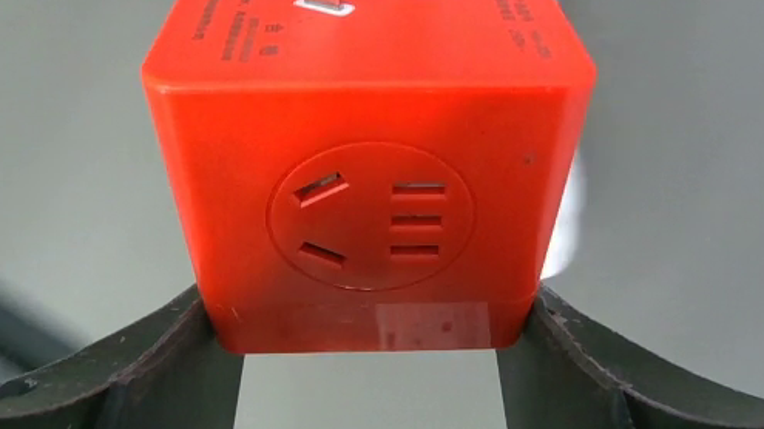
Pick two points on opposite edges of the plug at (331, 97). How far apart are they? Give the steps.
Actual span ≈ 5.8 cm
Endpoints: (151, 103), (590, 90)
Span in pixels = √((590 − 151)² + (103 − 90)²) = 439 px
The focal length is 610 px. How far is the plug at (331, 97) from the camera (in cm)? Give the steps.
Distance = focal length × actual span / span in pixels = 610 × 5.8 / 439 = 8.1 cm
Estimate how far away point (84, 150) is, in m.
0.26
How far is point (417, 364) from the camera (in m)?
0.28
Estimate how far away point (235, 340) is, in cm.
11.2
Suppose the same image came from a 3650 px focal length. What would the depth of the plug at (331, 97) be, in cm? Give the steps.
Distance = focal length × actual span / span in pixels = 3650 × 5.8 / 439 = 48.2 cm
